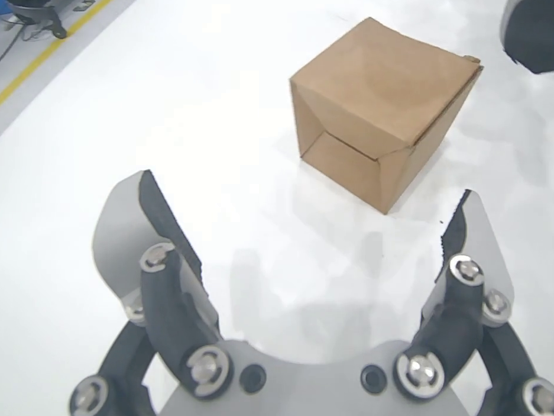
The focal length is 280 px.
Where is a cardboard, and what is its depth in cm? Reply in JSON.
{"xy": [378, 102], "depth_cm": 14.9}
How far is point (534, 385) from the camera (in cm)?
6.2
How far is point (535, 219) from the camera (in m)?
0.194
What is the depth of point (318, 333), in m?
0.161
